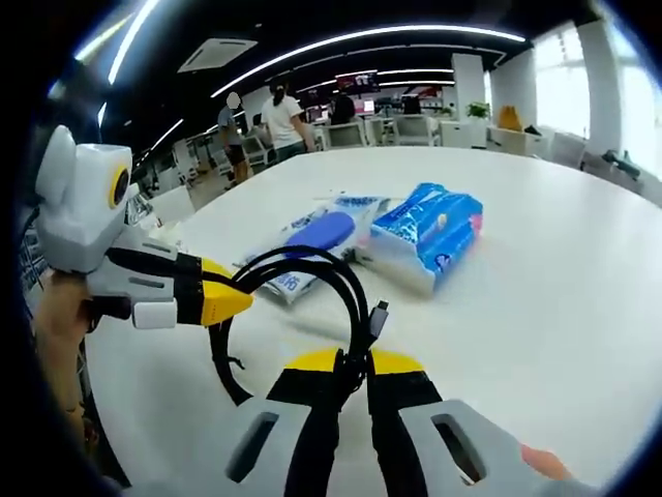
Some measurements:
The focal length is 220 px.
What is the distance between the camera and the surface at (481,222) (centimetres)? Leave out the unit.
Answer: 23.7
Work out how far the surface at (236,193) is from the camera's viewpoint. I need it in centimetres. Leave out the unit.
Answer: 65.8
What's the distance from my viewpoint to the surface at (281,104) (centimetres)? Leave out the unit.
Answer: 176.3
